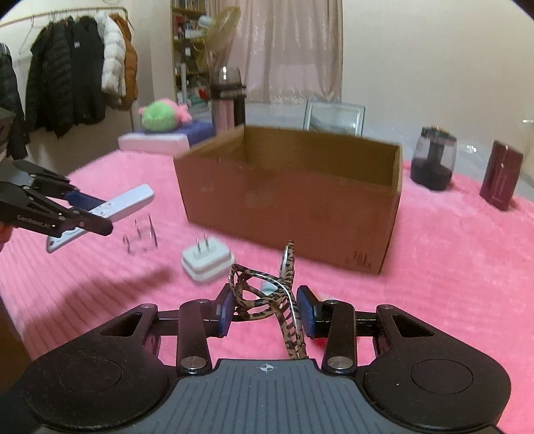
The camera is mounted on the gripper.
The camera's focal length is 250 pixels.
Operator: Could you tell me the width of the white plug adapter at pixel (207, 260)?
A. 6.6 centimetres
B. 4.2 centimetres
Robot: A
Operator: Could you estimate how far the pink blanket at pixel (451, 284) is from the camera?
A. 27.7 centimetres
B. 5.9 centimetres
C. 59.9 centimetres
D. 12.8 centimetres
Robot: A
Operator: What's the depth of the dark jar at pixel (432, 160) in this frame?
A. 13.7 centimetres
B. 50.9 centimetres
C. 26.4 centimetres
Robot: B
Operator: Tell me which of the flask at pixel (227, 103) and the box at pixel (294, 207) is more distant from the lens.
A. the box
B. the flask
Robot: B
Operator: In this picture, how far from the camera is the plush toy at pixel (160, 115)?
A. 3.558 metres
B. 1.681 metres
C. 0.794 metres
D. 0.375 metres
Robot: C
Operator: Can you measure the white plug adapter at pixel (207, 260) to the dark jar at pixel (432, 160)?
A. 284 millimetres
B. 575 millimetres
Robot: B
